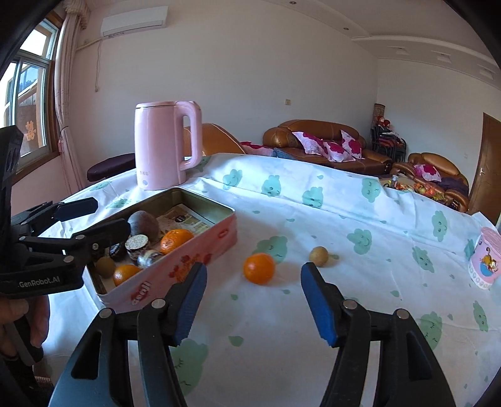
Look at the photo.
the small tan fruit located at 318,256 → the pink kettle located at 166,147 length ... 390 millimeters.
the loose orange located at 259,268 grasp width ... 35 millimeters.
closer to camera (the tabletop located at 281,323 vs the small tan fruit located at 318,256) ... The tabletop.
